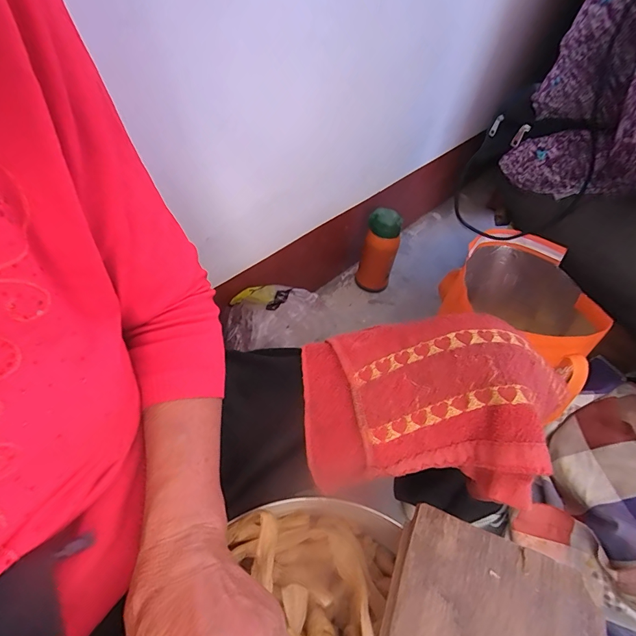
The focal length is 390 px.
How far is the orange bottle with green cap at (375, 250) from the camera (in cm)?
89.7
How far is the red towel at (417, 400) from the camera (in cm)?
32.2
